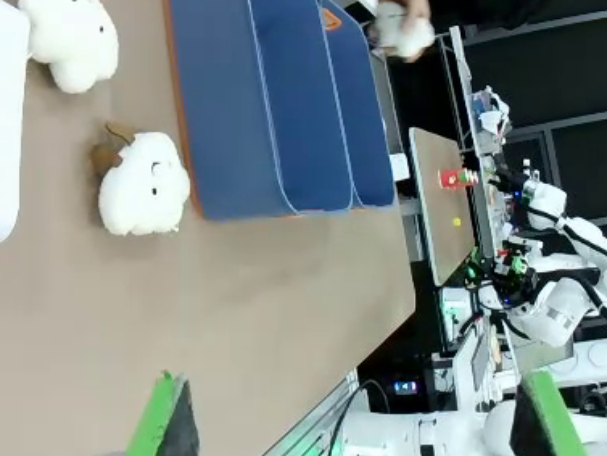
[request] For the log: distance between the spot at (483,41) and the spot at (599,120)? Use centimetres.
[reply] 107.1 centimetres
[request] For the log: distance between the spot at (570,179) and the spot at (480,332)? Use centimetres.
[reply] 221.7 centimetres
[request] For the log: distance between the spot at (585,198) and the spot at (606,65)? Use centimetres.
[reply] 103.5 centimetres
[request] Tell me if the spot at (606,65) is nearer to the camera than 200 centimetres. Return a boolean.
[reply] false
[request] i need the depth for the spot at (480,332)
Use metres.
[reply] 2.485 metres
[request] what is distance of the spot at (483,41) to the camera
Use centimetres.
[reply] 416.9 centimetres
